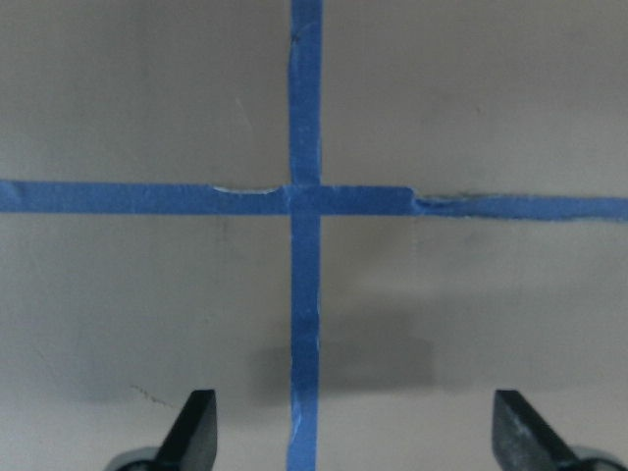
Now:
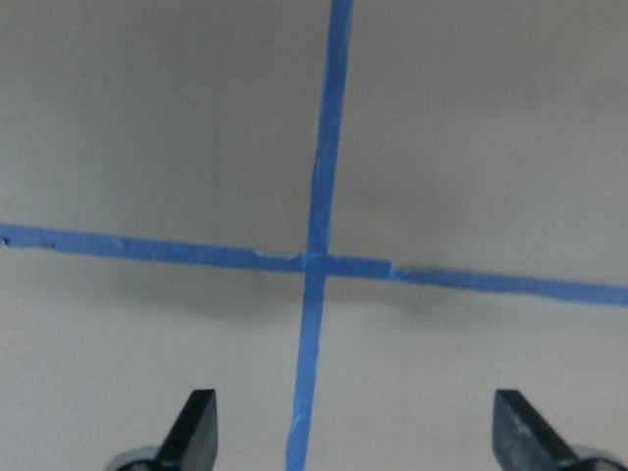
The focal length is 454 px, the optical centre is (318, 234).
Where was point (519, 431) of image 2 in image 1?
on the gripper
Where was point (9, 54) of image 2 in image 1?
out of view
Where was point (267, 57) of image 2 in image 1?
out of view
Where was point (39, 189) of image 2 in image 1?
out of view
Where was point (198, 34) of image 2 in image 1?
out of view
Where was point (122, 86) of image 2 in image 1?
out of view
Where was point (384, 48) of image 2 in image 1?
out of view
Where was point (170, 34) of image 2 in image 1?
out of view
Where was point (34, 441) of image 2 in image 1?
out of view
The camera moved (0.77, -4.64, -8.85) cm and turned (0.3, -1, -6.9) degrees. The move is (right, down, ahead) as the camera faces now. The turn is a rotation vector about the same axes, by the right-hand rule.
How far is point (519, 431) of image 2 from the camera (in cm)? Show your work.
Match in image 1: it moves with the camera, so can't triangulate
Estimated depth ≈ 12.7 cm
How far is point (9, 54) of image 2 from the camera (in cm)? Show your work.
Match in image 1: out of view, so can't triangulate
Estimated depth ≈ 21.7 cm
